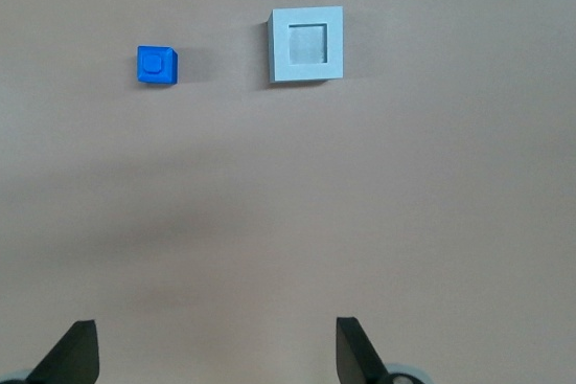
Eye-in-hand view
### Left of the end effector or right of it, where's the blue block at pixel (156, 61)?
left

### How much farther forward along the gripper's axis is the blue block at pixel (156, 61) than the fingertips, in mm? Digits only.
385

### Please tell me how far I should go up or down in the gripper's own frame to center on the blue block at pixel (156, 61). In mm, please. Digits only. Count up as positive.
155

